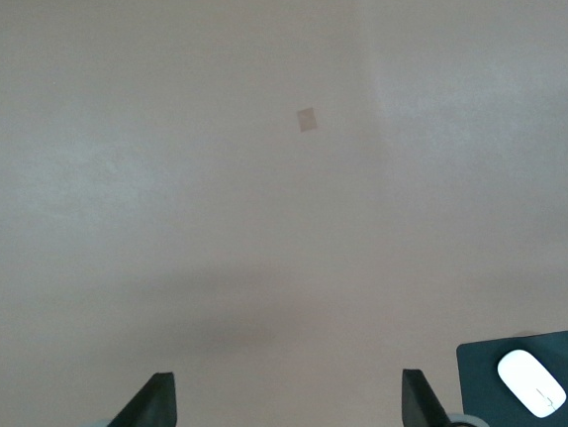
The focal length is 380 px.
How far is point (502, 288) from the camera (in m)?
0.552
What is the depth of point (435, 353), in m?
0.566
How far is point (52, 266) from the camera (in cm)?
57.7
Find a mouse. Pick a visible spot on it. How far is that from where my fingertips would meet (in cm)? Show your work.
Where the fingertips would meet: at (290, 378), depth ~ 16.4 cm
Mouse: at (531, 382), depth ~ 54.2 cm
Forward = object depth - fingertip depth = 54.2 - 16.4 = 37.8 cm
Right of the fingertips ~ 32.0 cm
Down from the fingertips ~ 15.1 cm
Total distance = sqrt(forward**2 + right**2 + down**2) = sqrt(37.8**2 + 32.0**2 + 15.1**2) = 51.8 cm
